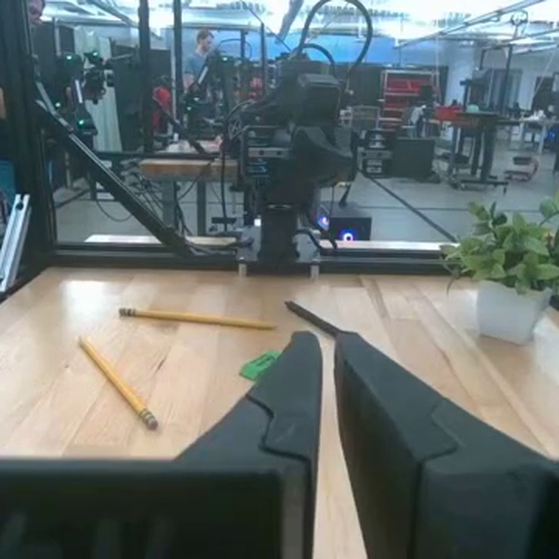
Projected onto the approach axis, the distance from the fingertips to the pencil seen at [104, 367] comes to 0.319 metres.
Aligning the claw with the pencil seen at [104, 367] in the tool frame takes 0.178 metres to the left and 0.193 metres down.
